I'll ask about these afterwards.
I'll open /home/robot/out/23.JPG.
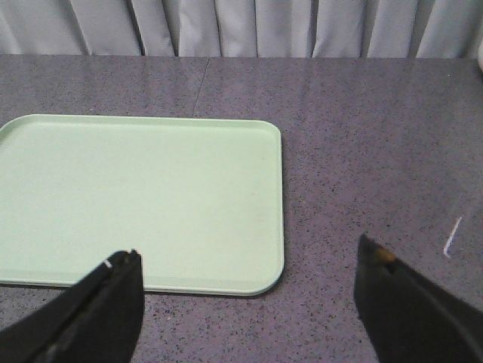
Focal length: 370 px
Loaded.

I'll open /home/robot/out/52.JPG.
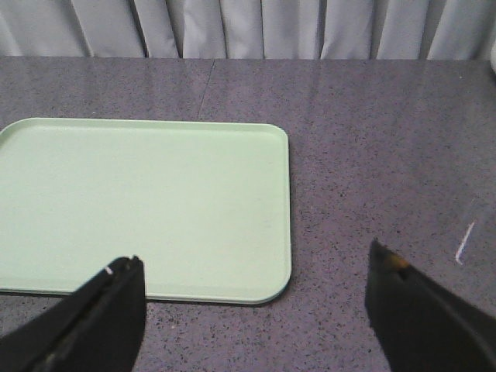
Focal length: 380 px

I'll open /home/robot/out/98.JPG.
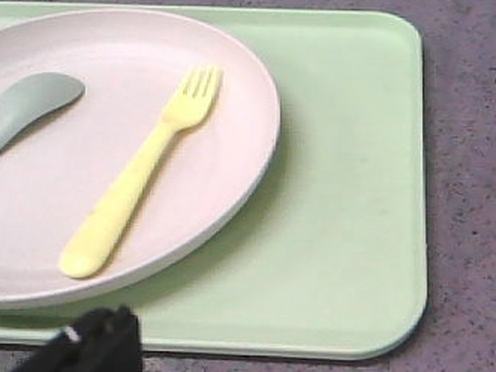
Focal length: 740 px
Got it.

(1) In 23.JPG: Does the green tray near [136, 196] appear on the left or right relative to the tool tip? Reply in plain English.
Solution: From what I can see, left.
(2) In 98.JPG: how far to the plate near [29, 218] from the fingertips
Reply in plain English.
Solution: Looks like 12.3 inches.
